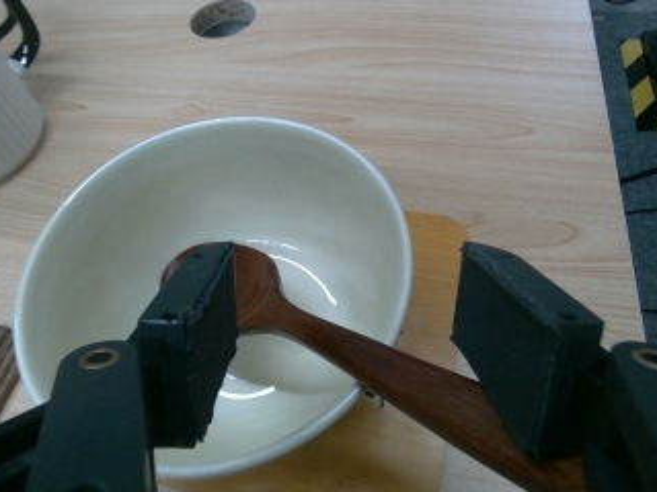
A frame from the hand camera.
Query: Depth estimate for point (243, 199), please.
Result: 18.6 centimeters
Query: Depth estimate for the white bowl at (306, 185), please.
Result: 17.3 centimeters
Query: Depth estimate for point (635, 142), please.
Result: 101.4 centimeters
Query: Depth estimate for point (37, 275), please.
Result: 13.7 centimeters
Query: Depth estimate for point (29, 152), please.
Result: 25.9 centimeters
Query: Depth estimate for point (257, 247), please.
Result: 19.5 centimeters
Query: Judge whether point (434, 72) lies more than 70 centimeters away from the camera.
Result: No
